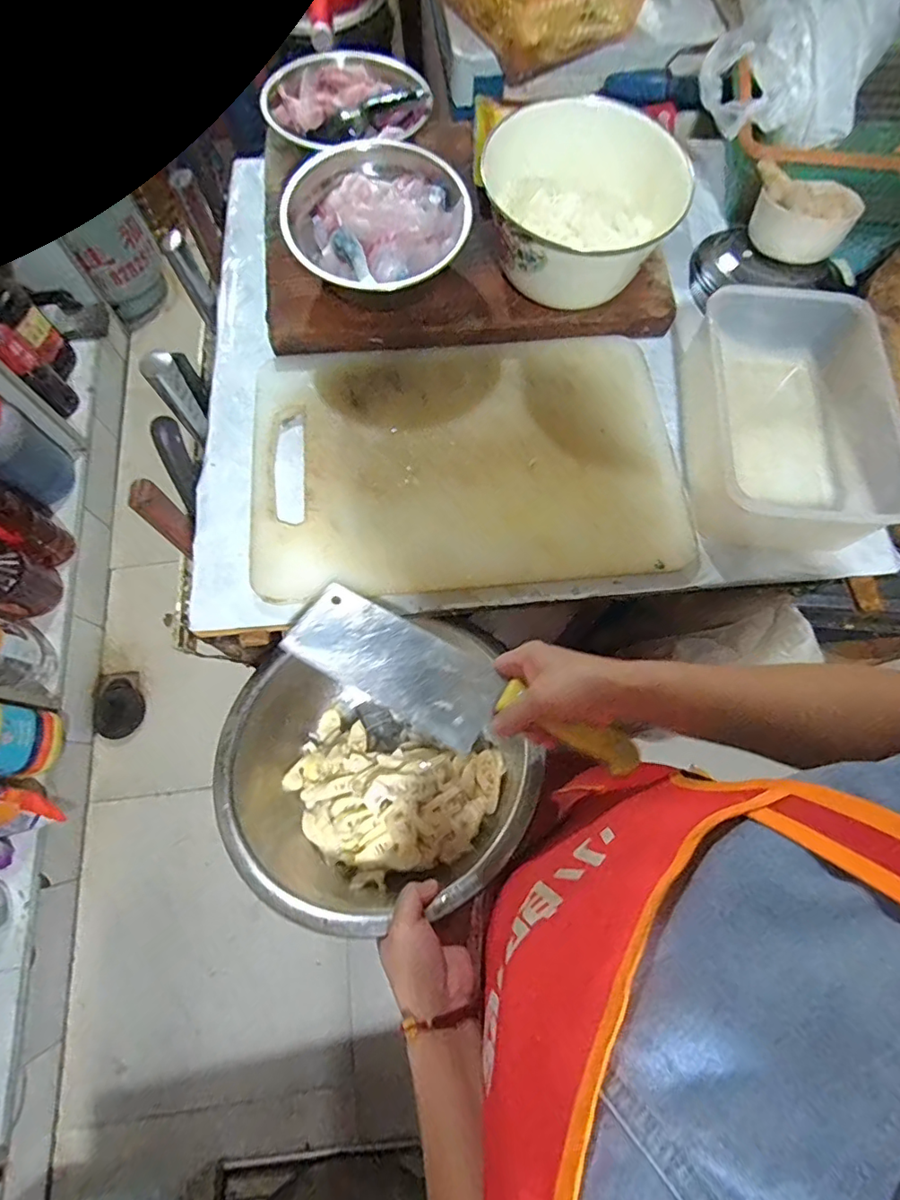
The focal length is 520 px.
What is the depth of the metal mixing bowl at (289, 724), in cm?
51.1
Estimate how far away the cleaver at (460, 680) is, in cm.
41.3
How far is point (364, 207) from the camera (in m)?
0.52
